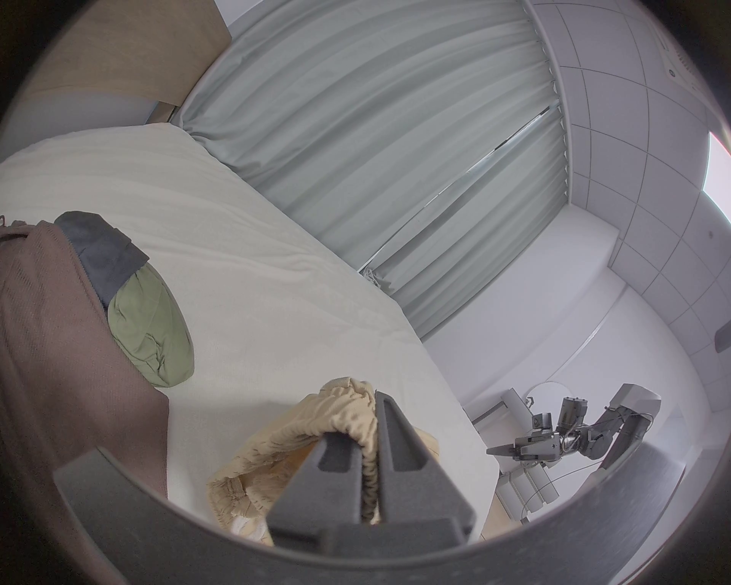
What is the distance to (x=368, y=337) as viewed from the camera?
2.296 ft

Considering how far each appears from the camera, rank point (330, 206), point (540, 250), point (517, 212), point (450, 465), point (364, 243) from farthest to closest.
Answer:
1. point (540, 250)
2. point (517, 212)
3. point (364, 243)
4. point (330, 206)
5. point (450, 465)

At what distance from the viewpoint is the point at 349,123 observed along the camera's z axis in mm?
818

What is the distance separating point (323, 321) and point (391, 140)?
102.8cm

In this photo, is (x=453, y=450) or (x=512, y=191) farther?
(x=512, y=191)

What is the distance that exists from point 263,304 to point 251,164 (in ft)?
2.702

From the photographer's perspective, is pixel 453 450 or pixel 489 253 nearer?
pixel 453 450

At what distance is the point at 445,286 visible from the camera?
5.867 ft

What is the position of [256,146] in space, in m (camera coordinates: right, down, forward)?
(-0.521, -0.700, 0.733)

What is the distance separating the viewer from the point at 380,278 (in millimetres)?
1519

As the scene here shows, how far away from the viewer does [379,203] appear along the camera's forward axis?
3.773 feet

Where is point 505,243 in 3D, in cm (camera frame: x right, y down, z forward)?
(141.9, -50.4, 172.0)

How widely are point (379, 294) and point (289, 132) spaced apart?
1125mm

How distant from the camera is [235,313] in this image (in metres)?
0.304

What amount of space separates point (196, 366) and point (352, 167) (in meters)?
1.104

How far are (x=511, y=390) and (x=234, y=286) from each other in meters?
2.588

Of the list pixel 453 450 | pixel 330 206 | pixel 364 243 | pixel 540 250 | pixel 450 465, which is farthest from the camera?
pixel 540 250

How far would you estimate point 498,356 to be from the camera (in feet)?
6.057

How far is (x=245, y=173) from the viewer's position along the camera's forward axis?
31.32 inches

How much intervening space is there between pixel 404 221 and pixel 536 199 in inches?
61.09

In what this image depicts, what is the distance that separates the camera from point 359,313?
810mm

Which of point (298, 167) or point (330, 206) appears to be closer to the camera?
point (298, 167)

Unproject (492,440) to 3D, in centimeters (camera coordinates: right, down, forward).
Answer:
(153.7, 179.4, 178.0)
